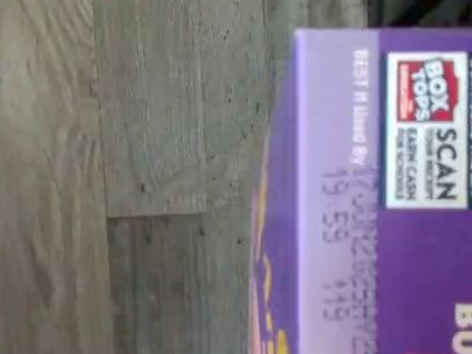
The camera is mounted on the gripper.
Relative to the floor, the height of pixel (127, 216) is 0mm.
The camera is 598mm above the floor.
